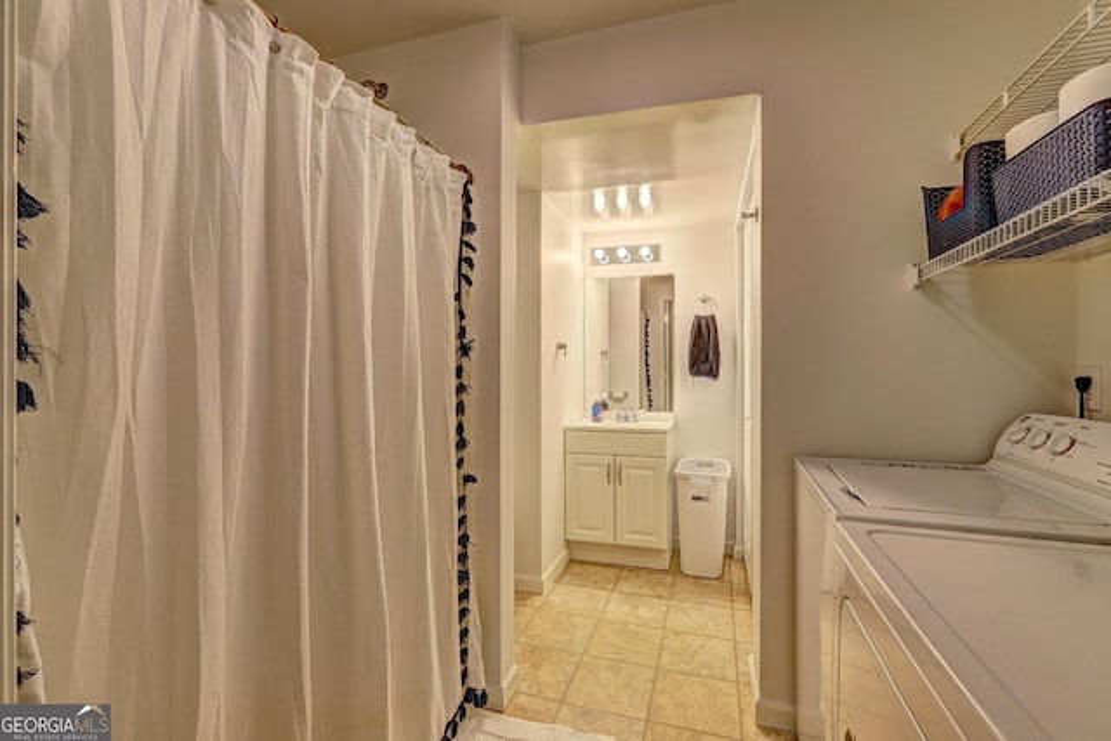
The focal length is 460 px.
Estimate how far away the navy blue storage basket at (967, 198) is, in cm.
116.2
